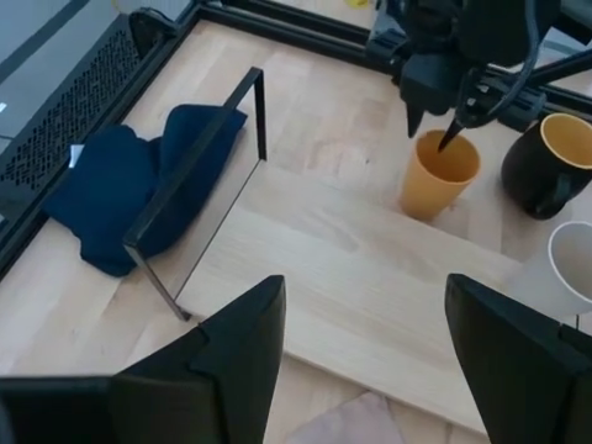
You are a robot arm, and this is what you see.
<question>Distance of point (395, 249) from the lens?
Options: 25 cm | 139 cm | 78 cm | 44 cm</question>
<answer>44 cm</answer>
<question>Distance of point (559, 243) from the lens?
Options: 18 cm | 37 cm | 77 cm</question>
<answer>37 cm</answer>
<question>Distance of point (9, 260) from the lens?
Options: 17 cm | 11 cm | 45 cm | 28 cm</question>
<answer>45 cm</answer>
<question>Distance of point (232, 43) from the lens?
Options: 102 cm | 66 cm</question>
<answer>66 cm</answer>
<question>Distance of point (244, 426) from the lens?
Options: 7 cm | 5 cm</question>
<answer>7 cm</answer>
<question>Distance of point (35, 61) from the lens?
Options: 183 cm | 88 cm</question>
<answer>183 cm</answer>
